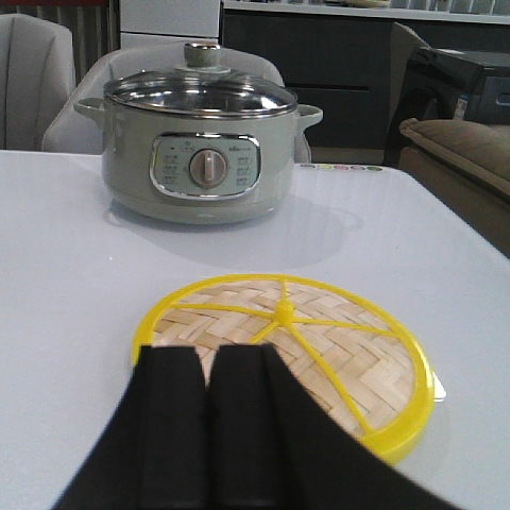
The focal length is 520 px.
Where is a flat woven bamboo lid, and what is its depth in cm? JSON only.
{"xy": [311, 340], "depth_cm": 37.4}
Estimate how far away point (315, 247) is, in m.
0.603
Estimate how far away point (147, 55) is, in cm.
101.5
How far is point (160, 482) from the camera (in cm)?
7.6
